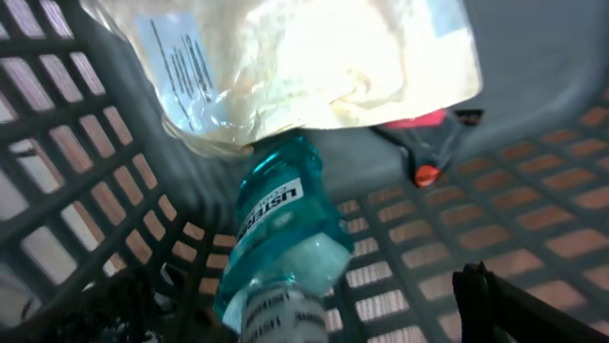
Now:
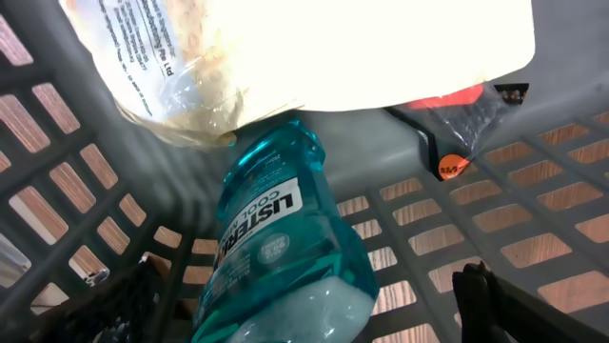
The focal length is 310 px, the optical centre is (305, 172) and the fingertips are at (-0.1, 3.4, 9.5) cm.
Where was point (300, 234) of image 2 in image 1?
[300, 210]
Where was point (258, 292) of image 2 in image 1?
[271, 246]
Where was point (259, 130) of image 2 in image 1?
[271, 144]
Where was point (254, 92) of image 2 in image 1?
[269, 114]
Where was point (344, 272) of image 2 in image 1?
[330, 232]
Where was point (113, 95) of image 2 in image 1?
[166, 116]
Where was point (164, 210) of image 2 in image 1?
[191, 208]
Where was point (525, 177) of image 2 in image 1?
[483, 183]
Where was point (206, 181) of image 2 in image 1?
[226, 187]
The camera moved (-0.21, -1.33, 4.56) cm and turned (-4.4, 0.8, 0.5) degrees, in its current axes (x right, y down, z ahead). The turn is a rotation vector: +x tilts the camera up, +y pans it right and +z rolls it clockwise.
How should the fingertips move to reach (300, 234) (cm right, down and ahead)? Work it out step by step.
Match in image 1: (300, 210)
Lens distortion: small
With the camera's turn undone = (300, 210) rotated by (4.4, -0.8, -0.5) degrees = (296, 186)
Shift in y = 186 - 234 = -48 px
Pixels from centre = 186 - 172 = 14 px
Depth = (focal length × move down - pixels from centre × move ahead) / shift = (310 × (-1.33) - 14 × 4.56) / (-48) = (-412.3 - 63.84) / (-48) = -476.14 / (-48) = 9.9 cm
Right of the camera = (x - centre x) × depth / focal length = (300 - 305) × 9.9 / 310 = -0.2 cm
Down from the camera = (y - centre y) × depth / focal length = (234 - 172) × 9.9 / 310 = 2.0 cm
Offset = (right, down, depth) - fingertips = (-0.2, 2.0, 9.9) - (-0.1, 3.4, 9.5) = (-0.1, -1.4, 0.4) cm
If I closed now, would that point be between the fingertips? maybe
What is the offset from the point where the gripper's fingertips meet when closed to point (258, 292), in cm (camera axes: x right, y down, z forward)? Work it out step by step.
Match in image 1: (271, 246)
Lens distortion: small
With the camera's turn undone = (271, 246) rotated by (4.4, -0.8, -0.5) degrees = (268, 222)
Shift in y = 222 - 292 = -70 px
Pixels from centre = 222 - 172 = 50 px
Depth = (focal length × move down - pixels from centre × move ahead) / shift = (310 × (-1.33) - 50 × 4.56) / (-70) = (-412.3 - 228) / (-70) = -640.3 / (-70) = 9.1 cm
Right of the camera = (x - centre x) × depth / focal length = (258 - 305) × 9.1 / 310 = -1.4 cm
Down from the camera = (y - centre y) × depth / focal length = (292 - 172) × 9.1 / 310 = 3.5 cm
Offset = (right, down, depth) - fingertips = (-1.4, 3.5, 9.1) - (-0.1, 3.4, 9.5) = (-1.3, 0.1, -0.4) cm
If I closed now, would that point be between the fingertips? yes
